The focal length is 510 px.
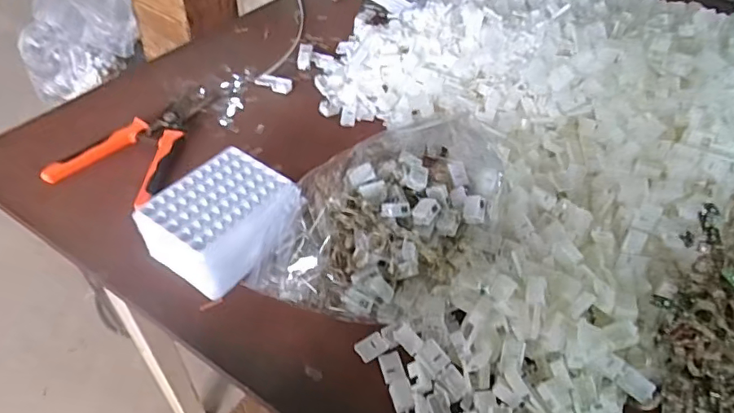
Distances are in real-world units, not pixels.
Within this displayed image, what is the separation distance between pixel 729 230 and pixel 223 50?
2.304 ft

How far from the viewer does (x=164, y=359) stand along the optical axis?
0.991 m

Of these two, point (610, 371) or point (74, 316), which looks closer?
point (610, 371)

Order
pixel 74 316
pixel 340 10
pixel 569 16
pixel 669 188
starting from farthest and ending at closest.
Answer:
pixel 74 316 > pixel 340 10 > pixel 569 16 > pixel 669 188

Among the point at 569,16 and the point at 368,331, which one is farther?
the point at 569,16

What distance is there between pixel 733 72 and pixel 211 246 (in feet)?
1.715

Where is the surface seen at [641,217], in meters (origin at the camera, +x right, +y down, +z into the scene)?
(0.268, 0.011, 0.482)

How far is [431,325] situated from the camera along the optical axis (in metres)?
0.476

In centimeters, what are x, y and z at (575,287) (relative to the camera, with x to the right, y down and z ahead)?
(18.5, 7.2, 44.0)

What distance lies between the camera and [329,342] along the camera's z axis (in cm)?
47.3

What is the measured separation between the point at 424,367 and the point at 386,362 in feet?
0.124

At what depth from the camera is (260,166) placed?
538mm

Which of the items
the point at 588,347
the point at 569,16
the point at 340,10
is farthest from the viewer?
the point at 340,10

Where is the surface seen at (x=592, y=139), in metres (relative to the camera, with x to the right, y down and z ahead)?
(0.248, -0.073, 0.550)

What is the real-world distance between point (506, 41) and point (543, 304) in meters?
0.331

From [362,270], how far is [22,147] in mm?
446

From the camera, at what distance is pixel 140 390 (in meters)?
1.098

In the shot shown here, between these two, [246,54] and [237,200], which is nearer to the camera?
[237,200]

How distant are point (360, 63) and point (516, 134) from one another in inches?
9.73

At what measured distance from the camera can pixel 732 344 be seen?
1.289 ft

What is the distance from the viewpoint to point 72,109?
0.669m

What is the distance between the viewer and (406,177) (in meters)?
0.526

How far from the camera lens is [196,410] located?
103.1 centimetres
